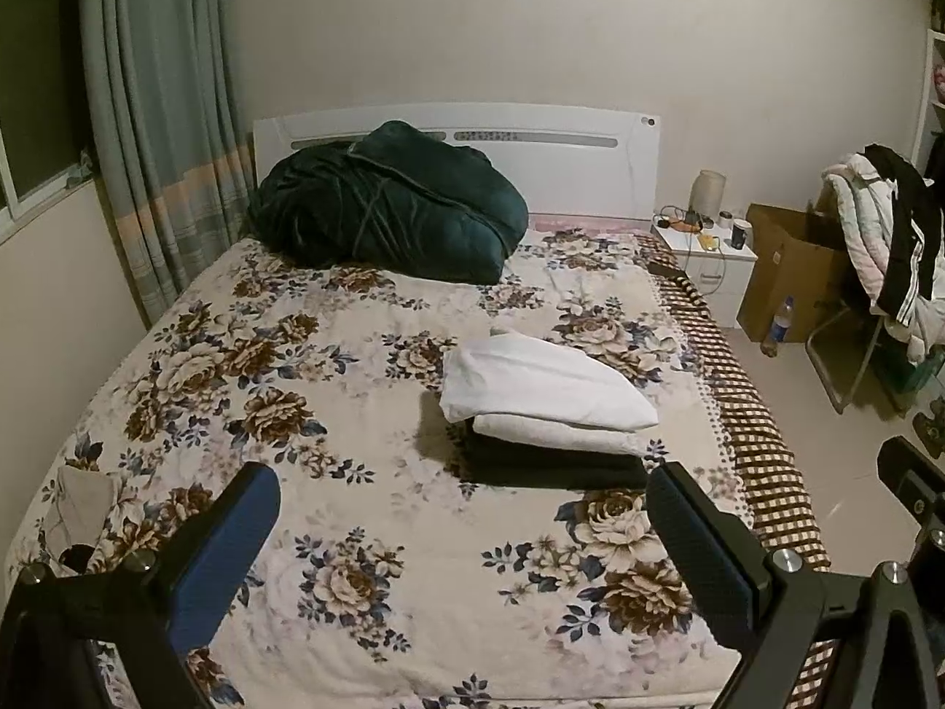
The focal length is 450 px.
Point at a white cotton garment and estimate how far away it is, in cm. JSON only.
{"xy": [511, 373], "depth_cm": 77.0}
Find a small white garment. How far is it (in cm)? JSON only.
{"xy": [519, 429], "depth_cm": 70.3}
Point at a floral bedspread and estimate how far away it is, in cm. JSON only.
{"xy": [426, 627], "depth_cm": 55.9}
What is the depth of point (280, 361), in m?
1.02
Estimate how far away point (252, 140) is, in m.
1.72
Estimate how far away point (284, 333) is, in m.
1.11
